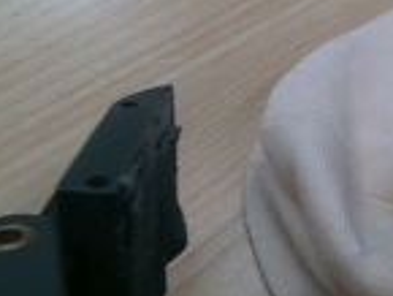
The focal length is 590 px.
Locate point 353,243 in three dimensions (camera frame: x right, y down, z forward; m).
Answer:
(0.025, 0.015, 0.092)

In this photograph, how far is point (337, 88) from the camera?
116mm

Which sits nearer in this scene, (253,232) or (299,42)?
(253,232)

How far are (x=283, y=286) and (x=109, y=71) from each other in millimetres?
68

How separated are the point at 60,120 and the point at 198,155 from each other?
34mm

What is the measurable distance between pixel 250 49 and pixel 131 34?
3.1 cm

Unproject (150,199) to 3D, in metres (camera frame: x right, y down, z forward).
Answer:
(-0.006, 0.007, 0.082)

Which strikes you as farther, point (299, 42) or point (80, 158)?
point (299, 42)

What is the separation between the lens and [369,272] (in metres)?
0.088

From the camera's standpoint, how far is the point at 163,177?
0.299ft

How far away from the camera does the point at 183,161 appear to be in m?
0.132

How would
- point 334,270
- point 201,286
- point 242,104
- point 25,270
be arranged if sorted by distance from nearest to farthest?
point 25,270 < point 334,270 < point 201,286 < point 242,104

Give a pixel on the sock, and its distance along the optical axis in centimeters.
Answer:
[383, 158], 10.2 centimeters

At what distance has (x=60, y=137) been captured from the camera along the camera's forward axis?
0.456ft

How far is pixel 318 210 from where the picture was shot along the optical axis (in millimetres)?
97

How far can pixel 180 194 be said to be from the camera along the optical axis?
0.128 m

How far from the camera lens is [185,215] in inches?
4.95

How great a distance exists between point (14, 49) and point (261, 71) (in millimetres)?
63
